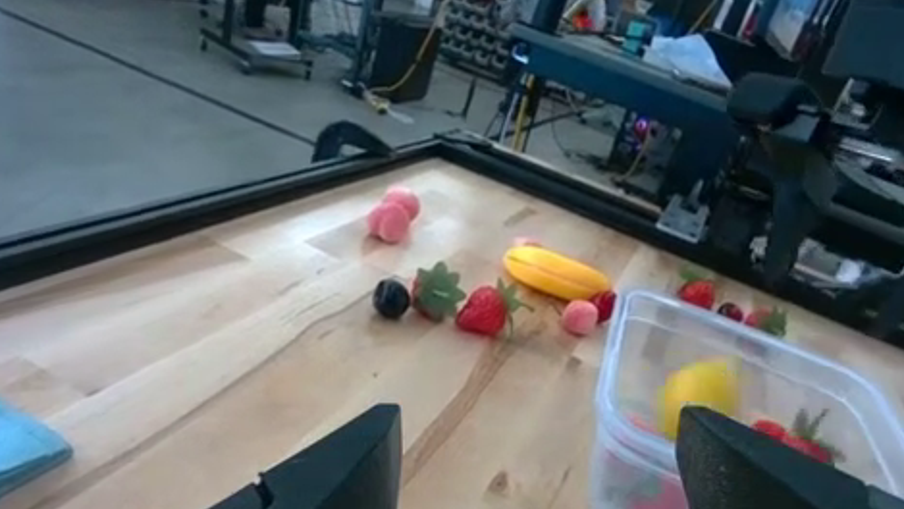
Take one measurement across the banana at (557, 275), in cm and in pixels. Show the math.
Real span ≈ 8.9 cm
Edge pixels: (505, 254), (599, 292)
Span in pixels = √((599 − 505)² + (292 − 254)²) = 101 px
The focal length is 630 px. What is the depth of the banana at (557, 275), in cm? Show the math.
Depth = focal length × real span / span in pixels = 630 × 8.9 / 101 = 55.5 cm
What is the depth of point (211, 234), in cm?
47.9
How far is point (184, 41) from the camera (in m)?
3.875
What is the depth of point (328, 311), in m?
0.429
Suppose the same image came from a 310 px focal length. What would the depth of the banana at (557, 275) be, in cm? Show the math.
Depth = focal length × real span / span in pixels = 310 × 8.9 / 101 = 27.3 cm
